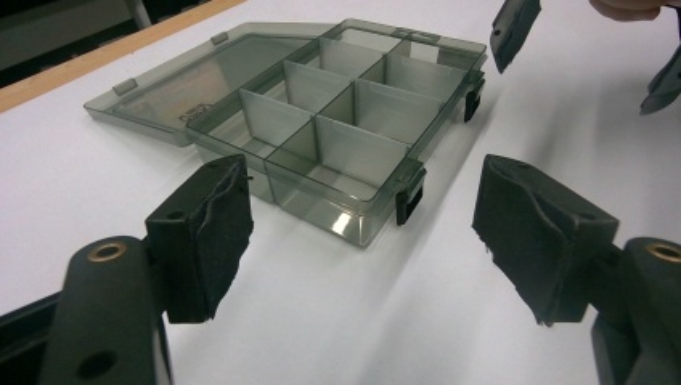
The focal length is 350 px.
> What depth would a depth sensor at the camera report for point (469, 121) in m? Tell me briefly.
Roughly 0.278 metres.
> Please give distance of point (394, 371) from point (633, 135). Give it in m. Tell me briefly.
The distance is about 0.256 metres.
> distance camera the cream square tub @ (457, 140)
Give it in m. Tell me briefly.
I don't see a cream square tub.
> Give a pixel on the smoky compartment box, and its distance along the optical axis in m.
(322, 127), 0.217 metres
